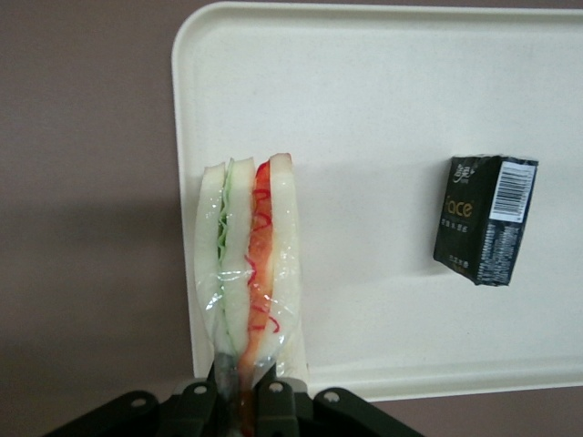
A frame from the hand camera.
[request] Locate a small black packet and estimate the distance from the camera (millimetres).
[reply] x=483, y=219, 214 mm
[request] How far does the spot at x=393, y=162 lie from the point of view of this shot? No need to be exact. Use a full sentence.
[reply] Seen from the camera, the spot at x=393, y=162 lies at a depth of 244 mm.
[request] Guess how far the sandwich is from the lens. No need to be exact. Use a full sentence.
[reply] The sandwich lies at roughly 136 mm from the camera.
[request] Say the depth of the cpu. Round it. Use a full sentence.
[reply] The camera can't see the cpu from here.
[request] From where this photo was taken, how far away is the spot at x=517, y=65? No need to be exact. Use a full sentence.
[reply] The spot at x=517, y=65 has a depth from the camera of 241 mm.
